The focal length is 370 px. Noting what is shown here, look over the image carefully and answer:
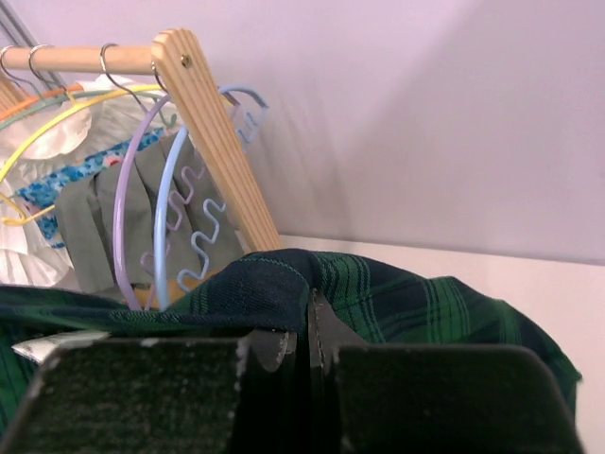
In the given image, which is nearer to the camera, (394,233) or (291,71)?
(291,71)

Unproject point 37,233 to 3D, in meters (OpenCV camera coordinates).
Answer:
(-0.490, -0.016, 0.671)

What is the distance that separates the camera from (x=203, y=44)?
64.1cm

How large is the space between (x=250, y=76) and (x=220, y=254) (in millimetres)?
332

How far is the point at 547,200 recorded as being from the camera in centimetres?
67.7

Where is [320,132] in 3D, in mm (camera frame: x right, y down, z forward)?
(33, -210, 718)

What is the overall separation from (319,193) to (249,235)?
384mm

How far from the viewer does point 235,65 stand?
0.655 metres

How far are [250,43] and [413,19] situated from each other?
0.267 metres

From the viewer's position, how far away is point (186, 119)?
373 mm

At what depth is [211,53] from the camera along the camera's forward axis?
0.649 m

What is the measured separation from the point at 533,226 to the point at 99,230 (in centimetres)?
80.3

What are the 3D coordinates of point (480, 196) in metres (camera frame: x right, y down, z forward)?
(0.347, -0.088, 0.718)

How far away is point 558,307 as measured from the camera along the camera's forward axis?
680 mm

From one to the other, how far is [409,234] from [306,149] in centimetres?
31.4

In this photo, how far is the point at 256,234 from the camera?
1.660 feet

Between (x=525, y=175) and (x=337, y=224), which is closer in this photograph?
(x=525, y=175)

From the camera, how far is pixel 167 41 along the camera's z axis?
12.72 inches

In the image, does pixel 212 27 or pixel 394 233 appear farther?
pixel 394 233

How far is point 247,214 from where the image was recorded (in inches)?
18.76

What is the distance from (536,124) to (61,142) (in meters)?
0.801
